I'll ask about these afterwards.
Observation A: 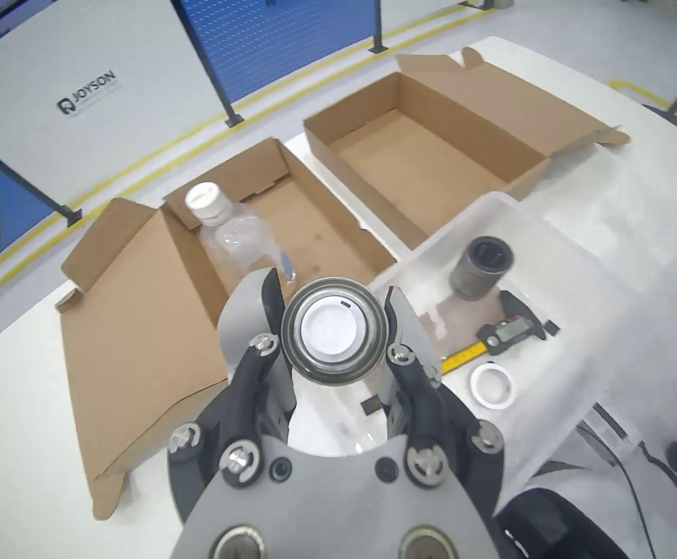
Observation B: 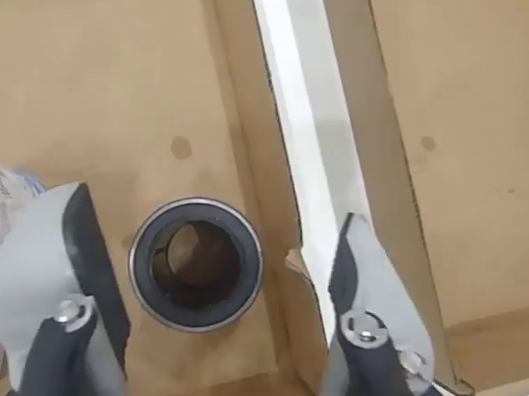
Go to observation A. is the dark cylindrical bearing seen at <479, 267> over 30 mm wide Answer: yes
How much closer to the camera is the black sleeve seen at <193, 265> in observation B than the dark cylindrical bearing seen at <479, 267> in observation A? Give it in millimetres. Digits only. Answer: 38
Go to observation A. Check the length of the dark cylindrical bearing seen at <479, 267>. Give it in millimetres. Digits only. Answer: 86
